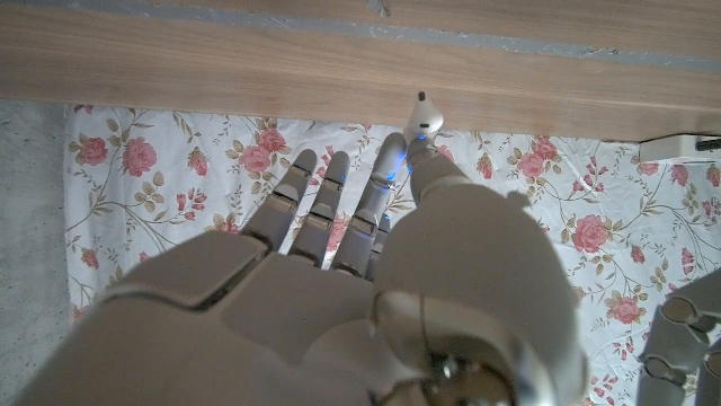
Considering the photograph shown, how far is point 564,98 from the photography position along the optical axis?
37.0cm

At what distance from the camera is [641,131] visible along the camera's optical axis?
1.663 ft

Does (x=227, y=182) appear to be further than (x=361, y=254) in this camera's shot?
Yes

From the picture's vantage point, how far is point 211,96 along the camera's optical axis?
0.391m

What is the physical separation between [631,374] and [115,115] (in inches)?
46.60

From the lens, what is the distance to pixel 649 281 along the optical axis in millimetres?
570

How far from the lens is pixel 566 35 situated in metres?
0.237

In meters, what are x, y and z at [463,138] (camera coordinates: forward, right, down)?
(0.530, 0.209, -0.144)

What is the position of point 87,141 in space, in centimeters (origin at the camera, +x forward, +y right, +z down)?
(46.7, -51.8, -12.1)

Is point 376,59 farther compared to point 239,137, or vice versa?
point 239,137

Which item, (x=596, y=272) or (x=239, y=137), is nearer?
(x=239, y=137)

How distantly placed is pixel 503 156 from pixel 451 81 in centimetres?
28.4

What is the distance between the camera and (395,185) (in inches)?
20.87

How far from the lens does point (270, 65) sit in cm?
30.1

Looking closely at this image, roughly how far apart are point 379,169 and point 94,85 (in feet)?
1.562

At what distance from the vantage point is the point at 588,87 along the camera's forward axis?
0.335m

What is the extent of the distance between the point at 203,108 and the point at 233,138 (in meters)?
0.071
